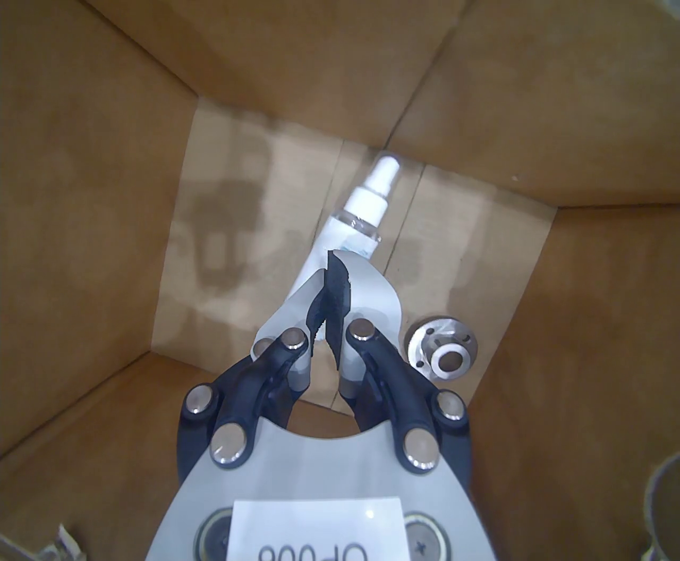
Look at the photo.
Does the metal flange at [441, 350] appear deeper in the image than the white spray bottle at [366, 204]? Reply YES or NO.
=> YES.
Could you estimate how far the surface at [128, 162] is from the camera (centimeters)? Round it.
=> 15 centimeters.
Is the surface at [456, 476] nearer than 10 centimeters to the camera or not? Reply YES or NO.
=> YES.
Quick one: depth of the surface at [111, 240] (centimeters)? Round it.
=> 15 centimeters.
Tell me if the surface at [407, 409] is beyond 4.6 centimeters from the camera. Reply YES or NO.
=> YES.
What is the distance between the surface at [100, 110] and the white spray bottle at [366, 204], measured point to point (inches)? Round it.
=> 6 inches.
